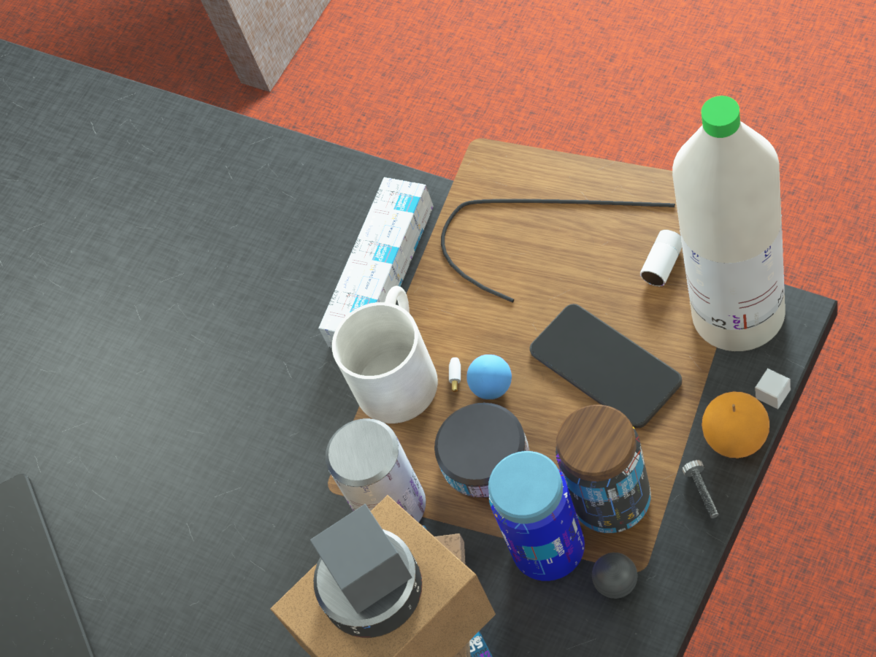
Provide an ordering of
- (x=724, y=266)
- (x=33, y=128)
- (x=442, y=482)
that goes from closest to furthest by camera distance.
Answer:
(x=724, y=266) → (x=442, y=482) → (x=33, y=128)

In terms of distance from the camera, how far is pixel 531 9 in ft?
8.97

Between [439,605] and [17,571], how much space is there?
46.6 centimetres

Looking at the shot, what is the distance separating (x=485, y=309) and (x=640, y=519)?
28.0 centimetres

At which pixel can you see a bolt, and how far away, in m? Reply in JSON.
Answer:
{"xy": [695, 473], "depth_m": 1.444}

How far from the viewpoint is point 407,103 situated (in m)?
2.69

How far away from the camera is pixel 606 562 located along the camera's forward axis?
1.39 meters

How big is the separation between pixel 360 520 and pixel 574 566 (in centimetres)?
25.2

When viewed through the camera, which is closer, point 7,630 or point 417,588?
point 417,588

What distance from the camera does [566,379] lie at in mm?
1528

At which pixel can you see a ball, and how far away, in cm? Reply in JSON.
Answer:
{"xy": [489, 377], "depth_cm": 150.6}

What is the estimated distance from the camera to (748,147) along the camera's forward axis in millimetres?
1295

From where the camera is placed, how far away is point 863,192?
2415mm

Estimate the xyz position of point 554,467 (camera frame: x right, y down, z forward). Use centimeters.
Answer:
(9.7, 11.6, 133.4)

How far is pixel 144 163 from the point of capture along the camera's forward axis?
1782mm

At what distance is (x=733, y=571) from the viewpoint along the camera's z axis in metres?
2.16

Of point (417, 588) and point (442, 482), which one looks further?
point (442, 482)

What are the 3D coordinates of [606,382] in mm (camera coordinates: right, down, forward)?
(159, 51, 1514)

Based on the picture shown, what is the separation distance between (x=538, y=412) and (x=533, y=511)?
0.22 metres
